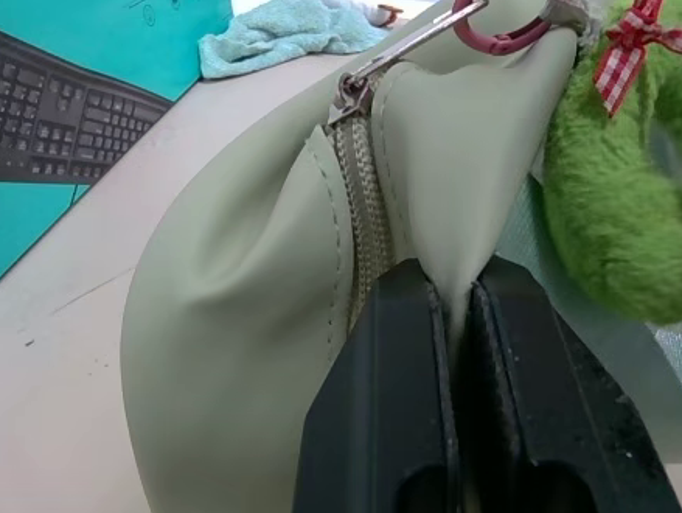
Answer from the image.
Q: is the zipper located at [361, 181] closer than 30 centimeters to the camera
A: Yes
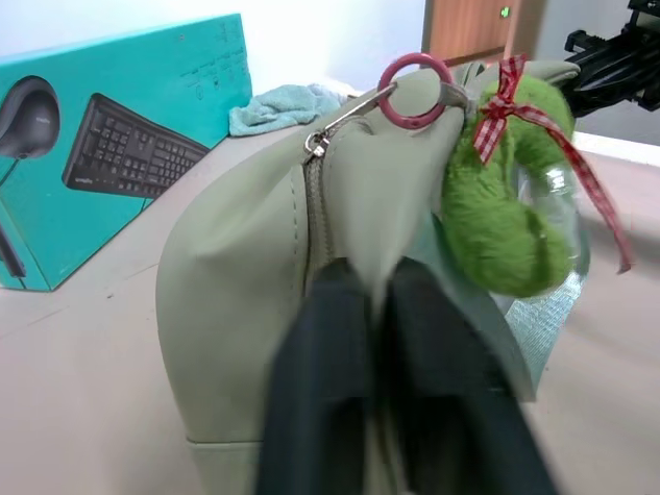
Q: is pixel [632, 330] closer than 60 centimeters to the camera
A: Yes
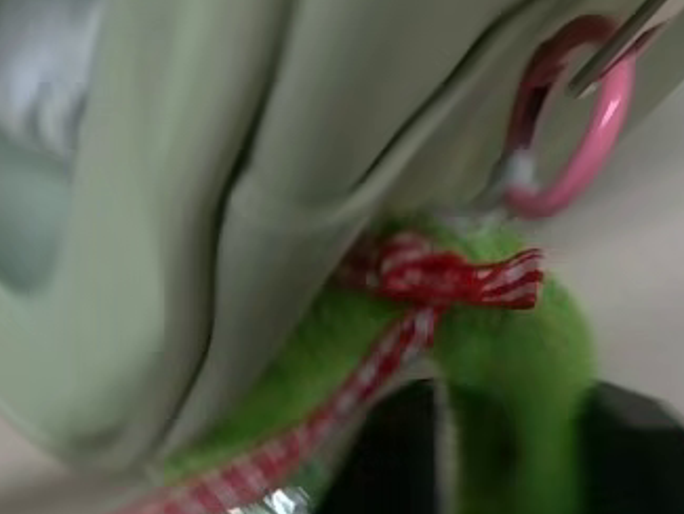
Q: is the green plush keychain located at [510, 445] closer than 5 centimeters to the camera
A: No
